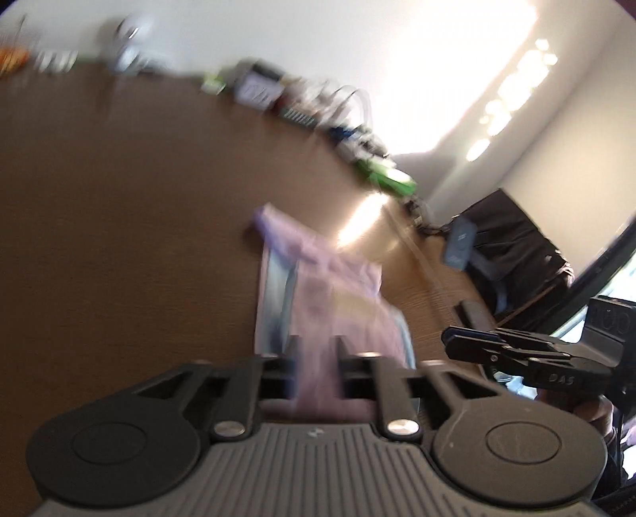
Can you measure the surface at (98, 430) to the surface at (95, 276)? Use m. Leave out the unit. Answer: 0.189
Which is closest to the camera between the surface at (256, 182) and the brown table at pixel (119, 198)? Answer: brown table at pixel (119, 198)
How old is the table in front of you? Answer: I can't tell from the photo.
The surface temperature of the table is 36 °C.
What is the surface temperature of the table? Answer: The table's surface temperature is 36 °C.
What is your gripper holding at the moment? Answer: Nothing, as far as I can see.
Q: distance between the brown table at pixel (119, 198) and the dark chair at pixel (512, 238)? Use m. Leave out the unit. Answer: 1.017
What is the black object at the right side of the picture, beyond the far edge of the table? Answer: It looks like a black chair.
